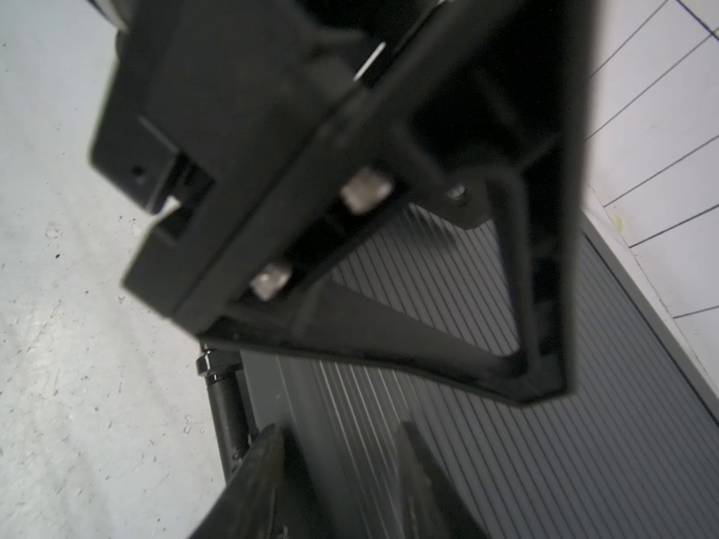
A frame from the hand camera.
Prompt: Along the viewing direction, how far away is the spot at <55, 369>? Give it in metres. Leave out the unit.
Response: 0.153

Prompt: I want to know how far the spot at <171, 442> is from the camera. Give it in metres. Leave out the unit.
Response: 0.158

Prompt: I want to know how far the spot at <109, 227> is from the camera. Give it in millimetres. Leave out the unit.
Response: 191

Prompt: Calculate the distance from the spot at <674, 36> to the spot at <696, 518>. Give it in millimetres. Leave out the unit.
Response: 398

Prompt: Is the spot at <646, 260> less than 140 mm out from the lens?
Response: nope

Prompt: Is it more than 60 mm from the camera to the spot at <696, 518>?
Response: yep

